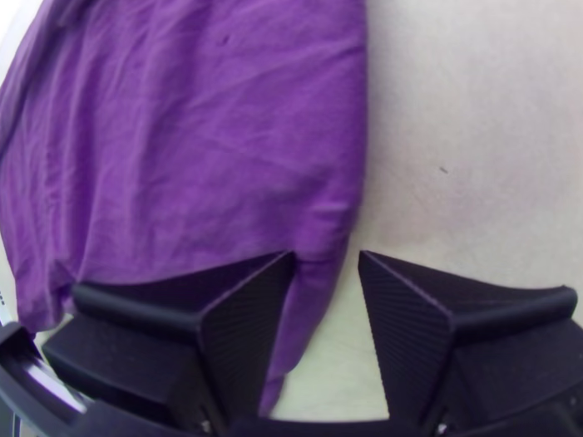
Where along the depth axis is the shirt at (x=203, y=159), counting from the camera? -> About 12.4 cm from the camera.
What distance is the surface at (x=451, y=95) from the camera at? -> The depth is 9.6 cm.
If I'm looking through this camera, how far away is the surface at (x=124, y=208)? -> I'd estimate 14.4 cm.
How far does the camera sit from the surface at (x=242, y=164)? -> 11.8 cm or so.
